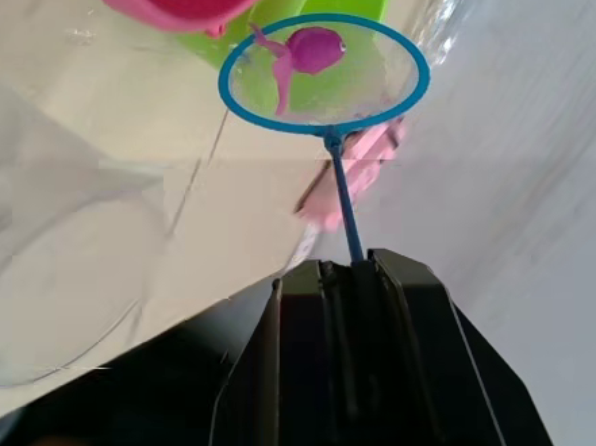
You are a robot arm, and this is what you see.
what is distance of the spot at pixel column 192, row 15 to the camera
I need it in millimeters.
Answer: approx. 198 mm
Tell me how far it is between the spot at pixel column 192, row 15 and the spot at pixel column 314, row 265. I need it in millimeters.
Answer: approx. 145 mm
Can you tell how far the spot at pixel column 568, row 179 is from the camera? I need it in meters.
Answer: approx. 0.667 m
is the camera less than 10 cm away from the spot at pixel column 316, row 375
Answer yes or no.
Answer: yes
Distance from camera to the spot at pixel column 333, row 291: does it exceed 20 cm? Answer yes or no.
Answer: no
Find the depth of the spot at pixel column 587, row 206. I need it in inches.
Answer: approx. 26.0 in
